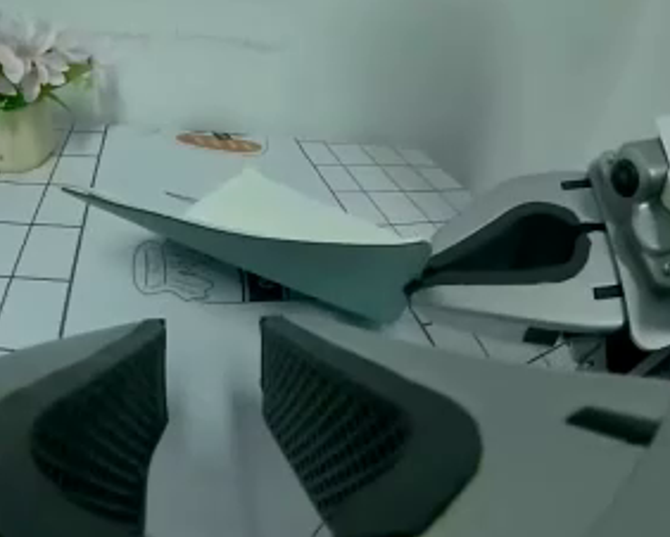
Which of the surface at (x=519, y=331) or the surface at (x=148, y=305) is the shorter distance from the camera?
The surface at (x=519, y=331).
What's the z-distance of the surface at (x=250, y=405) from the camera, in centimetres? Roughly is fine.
25 centimeters.
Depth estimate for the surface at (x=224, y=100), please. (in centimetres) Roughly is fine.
48 centimeters.
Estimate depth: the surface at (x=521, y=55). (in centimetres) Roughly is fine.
65 centimeters.
